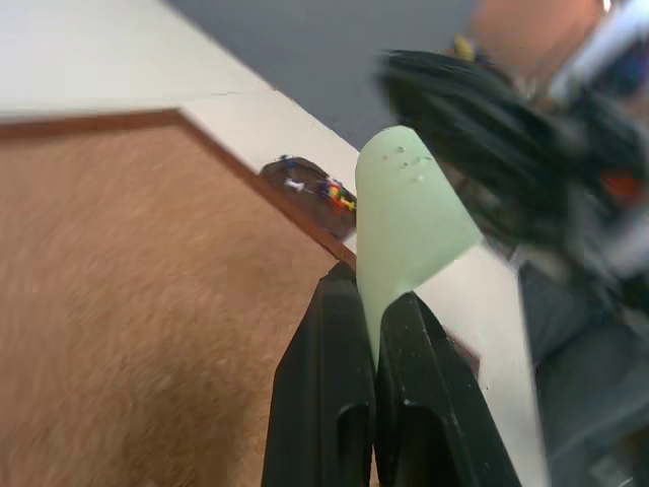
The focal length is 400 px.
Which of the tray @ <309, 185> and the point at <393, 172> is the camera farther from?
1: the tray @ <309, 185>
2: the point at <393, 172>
1
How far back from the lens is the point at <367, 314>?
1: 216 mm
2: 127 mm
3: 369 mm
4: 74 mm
4
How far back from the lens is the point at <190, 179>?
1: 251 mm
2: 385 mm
1
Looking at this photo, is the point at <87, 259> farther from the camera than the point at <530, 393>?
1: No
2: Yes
1
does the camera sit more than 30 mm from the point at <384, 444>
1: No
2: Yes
2
